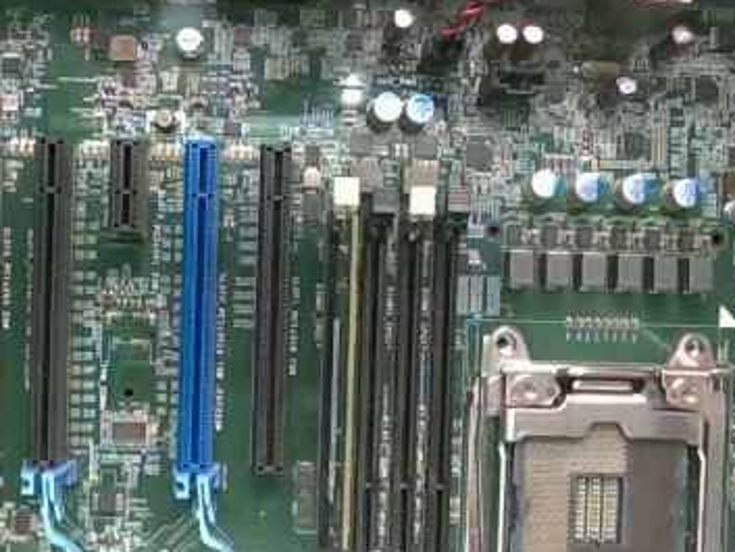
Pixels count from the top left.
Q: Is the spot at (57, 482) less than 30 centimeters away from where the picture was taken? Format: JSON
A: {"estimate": true}
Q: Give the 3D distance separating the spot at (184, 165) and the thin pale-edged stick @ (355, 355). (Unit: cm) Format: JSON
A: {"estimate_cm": 7.1}
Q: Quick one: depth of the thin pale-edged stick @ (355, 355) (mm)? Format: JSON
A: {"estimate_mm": 233}
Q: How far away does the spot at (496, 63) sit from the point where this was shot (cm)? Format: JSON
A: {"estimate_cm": 24.1}
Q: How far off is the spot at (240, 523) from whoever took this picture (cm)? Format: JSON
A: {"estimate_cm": 22.9}
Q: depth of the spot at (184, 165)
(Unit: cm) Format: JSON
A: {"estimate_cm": 22.4}
